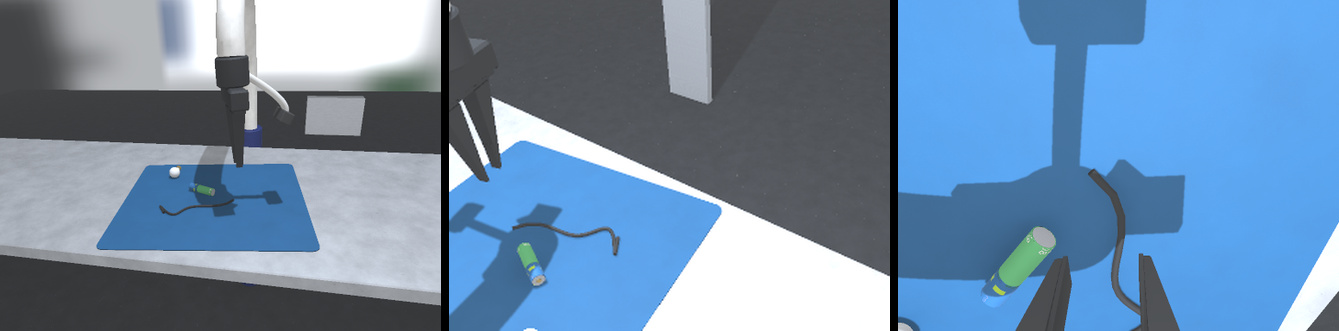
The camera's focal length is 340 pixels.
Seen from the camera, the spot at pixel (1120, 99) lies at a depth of 18.8 cm.
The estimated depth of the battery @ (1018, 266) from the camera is 21.9 cm.
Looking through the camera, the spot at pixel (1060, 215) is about 22.3 cm away.
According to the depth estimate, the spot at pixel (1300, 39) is 17.4 cm from the camera.
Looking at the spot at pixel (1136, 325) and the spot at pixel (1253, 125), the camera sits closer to the spot at pixel (1253, 125).
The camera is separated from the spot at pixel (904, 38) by 17.4 cm.
